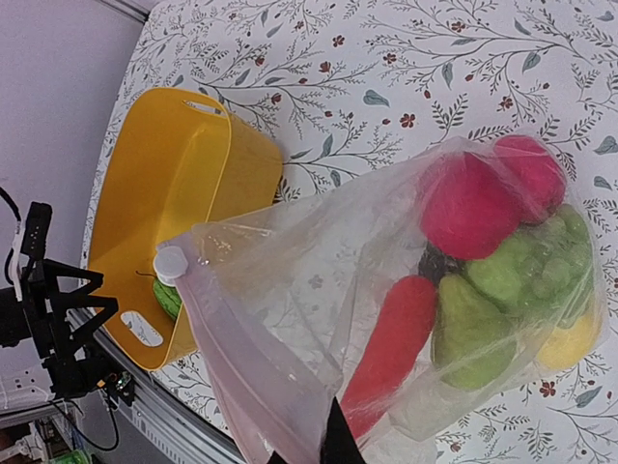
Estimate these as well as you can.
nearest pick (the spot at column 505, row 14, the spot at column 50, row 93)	the spot at column 505, row 14
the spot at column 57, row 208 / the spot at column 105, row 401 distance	44.4 centimetres
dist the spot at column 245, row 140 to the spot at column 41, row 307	26.8 centimetres
